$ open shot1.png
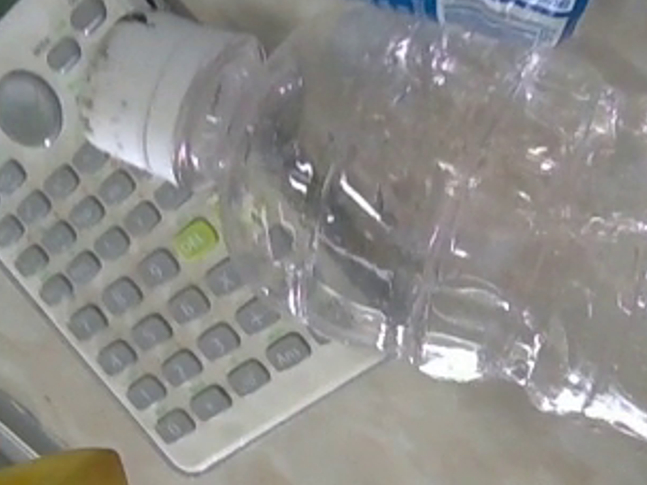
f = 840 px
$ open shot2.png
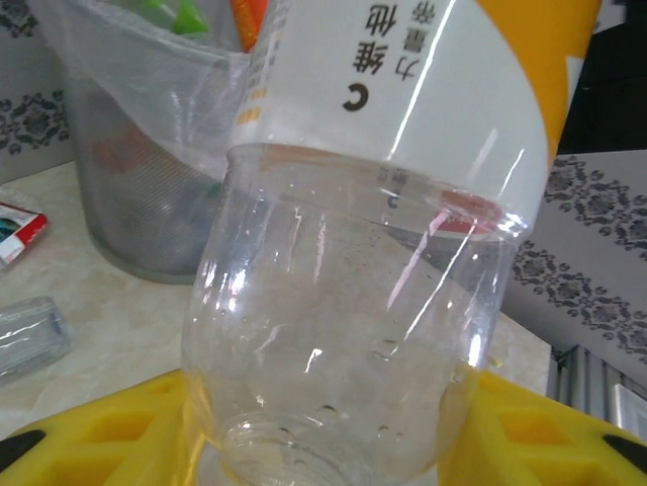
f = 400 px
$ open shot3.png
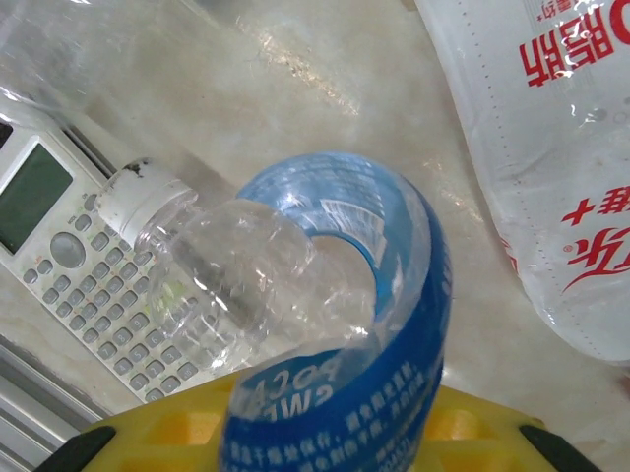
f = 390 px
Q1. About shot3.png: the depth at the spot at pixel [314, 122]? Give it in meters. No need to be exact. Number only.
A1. 0.16

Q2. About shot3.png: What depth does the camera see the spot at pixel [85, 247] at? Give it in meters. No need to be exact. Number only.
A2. 0.18

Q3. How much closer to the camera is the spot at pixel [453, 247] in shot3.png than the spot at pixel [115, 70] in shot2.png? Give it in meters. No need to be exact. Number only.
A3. 0.10

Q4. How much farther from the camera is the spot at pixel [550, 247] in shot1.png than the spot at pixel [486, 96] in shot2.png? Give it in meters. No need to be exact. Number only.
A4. 0.12

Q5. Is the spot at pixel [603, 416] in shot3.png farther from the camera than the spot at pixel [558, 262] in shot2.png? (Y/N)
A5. N

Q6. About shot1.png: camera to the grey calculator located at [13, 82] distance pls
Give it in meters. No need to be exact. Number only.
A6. 0.20

